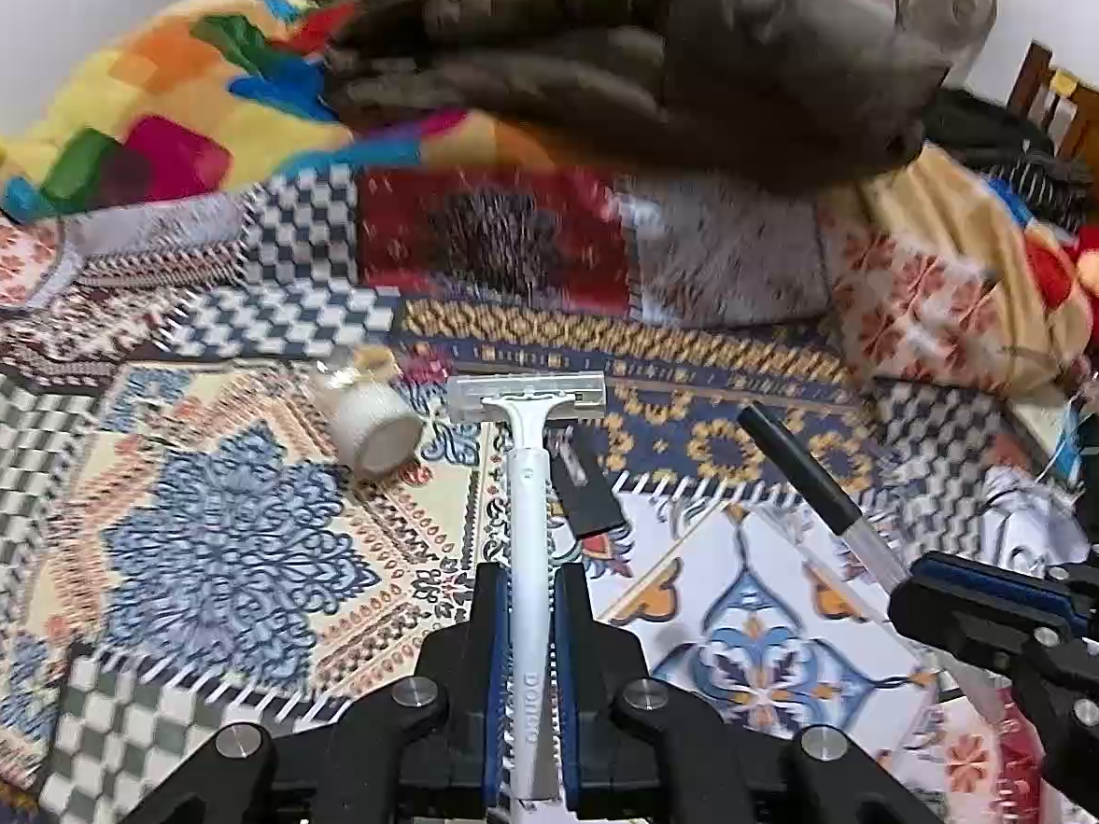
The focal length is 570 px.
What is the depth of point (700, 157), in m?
0.360
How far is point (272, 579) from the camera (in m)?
0.214
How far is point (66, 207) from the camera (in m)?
0.398
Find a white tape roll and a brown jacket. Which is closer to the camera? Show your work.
White tape roll: at (374, 428), depth ~ 22.7 cm
Brown jacket: at (691, 53), depth ~ 30.4 cm
Comparison: 22.7 < 30.4
Answer: white tape roll
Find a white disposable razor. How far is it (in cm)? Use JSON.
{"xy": [525, 403], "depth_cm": 14.7}
